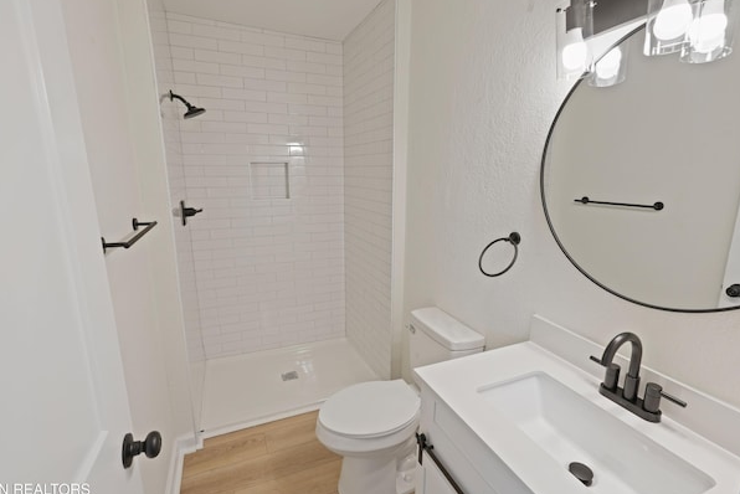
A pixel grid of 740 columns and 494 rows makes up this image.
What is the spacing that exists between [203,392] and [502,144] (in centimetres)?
235

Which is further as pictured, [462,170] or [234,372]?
[234,372]

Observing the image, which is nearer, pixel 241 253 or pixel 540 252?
pixel 540 252

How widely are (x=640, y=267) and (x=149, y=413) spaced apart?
1629 millimetres

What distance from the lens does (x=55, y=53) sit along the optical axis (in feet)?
1.77

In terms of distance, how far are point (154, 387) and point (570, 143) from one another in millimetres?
1725

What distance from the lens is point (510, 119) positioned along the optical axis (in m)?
1.27

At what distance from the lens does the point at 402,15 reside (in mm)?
1837

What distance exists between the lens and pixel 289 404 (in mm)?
2258

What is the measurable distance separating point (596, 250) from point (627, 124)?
13.7 inches

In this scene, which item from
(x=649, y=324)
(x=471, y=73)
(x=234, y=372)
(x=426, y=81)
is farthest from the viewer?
(x=234, y=372)

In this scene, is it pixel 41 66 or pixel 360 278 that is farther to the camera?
pixel 360 278

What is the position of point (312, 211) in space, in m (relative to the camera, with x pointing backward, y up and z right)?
(-2.84, 0.29, -0.46)

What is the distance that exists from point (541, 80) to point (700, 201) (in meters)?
0.59

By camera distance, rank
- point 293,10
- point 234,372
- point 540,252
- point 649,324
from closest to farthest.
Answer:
point 649,324, point 540,252, point 293,10, point 234,372

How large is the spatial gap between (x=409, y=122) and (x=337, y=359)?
6.14 feet

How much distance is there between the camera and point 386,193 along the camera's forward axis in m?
2.12

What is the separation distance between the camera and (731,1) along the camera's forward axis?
2.38ft

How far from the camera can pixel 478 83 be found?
1.40 m

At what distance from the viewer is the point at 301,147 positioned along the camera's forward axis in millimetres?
2702

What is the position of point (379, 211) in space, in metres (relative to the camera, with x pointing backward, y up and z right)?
(-2.24, 0.23, 0.06)

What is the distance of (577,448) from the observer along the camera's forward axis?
0.94 metres

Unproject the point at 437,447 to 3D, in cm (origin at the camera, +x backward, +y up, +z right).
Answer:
(-101, -58, 20)
